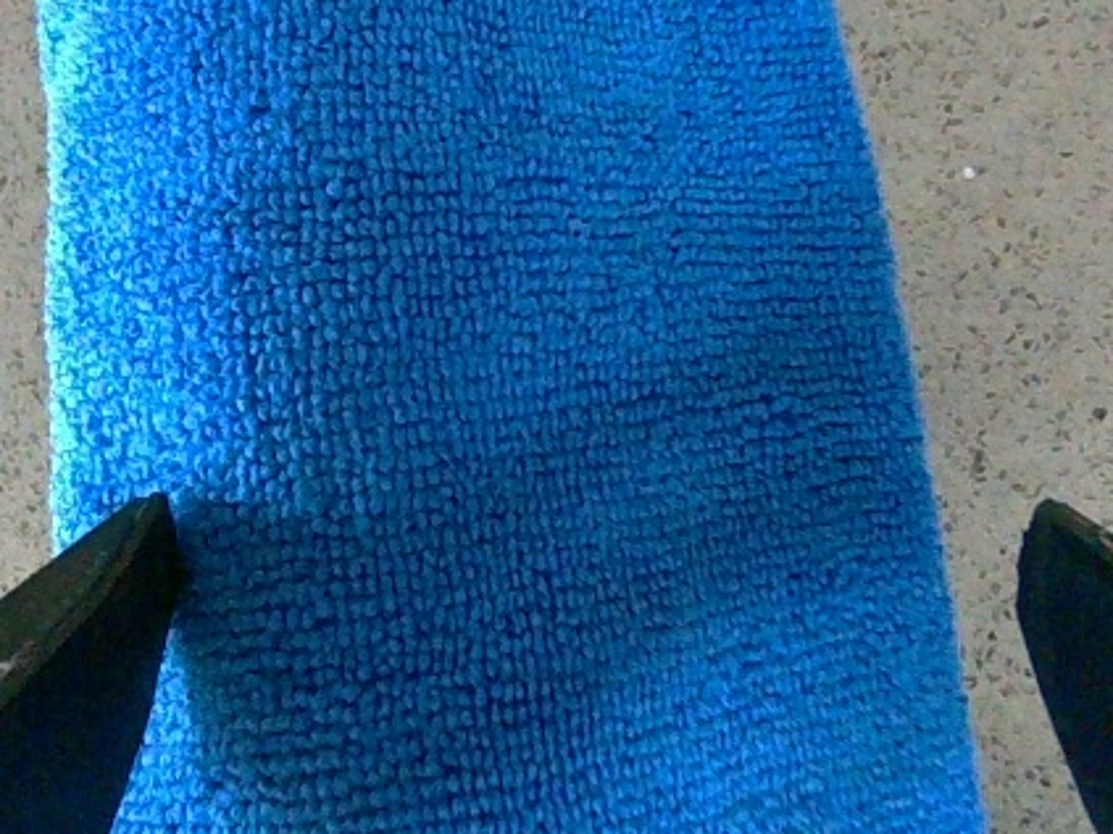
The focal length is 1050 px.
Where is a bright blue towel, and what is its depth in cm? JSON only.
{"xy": [472, 251], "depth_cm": 10.6}
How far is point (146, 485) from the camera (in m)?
0.099
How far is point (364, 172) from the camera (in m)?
0.102
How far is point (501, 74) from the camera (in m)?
0.112
